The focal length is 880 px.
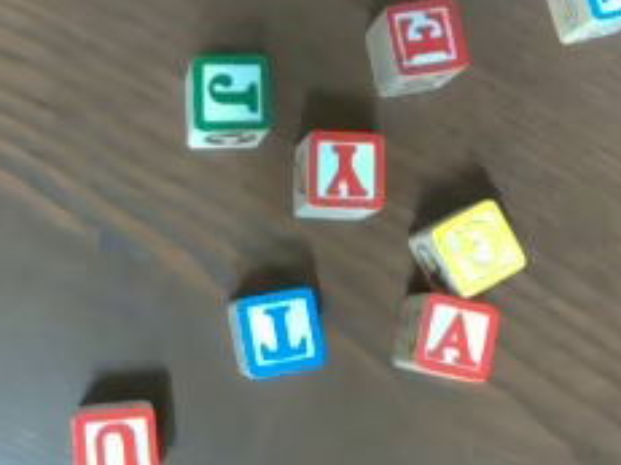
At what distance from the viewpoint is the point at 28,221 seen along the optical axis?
34.5 cm

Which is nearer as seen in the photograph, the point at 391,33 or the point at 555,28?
the point at 391,33

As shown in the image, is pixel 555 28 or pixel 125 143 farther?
pixel 555 28

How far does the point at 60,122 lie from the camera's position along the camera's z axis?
13.88 inches

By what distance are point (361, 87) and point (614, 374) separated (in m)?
0.166

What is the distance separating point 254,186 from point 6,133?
10.4 cm

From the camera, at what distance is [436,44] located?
1.173 ft

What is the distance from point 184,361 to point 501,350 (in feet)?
0.444

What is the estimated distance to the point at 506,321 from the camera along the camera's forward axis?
0.384 m

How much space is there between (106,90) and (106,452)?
0.484ft

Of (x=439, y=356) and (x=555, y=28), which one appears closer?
(x=439, y=356)

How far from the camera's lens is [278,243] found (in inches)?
14.43

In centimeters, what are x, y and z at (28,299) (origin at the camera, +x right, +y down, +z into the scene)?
(-11.4, 2.7, 34.2)

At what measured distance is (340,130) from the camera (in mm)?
378

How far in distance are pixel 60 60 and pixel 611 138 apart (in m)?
0.244

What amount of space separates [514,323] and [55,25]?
232mm

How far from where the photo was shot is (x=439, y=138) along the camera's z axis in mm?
387

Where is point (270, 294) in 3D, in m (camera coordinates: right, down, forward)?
(-0.016, 0.023, 0.331)

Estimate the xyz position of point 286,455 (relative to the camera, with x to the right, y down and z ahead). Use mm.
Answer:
(-11, 91, 357)

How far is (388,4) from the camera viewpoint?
389mm

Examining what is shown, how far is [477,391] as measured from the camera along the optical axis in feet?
1.238
